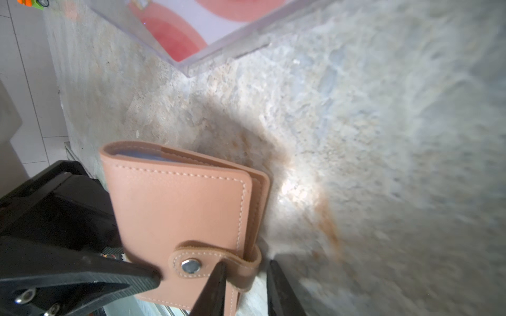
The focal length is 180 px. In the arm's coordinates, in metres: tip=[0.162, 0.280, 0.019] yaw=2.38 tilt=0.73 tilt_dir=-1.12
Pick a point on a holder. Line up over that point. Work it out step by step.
Holder: at (178, 208)
Spot straight below the gripper: (246, 269)
Offset right in the picture ~ -0.022 m
Offset up in the picture ~ 0.034 m
Picture right, in the arm's axes = (cos(yaw), sin(yaw)) = (cos(2.38), sin(2.38)) = (-0.724, 0.690)
Picture up, in the arm's axes = (-sin(yaw), cos(yaw)) = (-0.690, -0.724)
Move = offset right * picture right + offset up * picture up = -0.022 * (-0.724, 0.690) + 0.034 * (-0.690, -0.724) = (-0.008, -0.040) m
Goal = tip + move = (0.162, 0.280) + (-0.008, -0.040) = (0.154, 0.240) m
Distance to move = sqrt((-0.008)**2 + (-0.040)**2) = 0.041 m
Already lined up (within 0.02 m)? 0.041 >= 0.02, so no
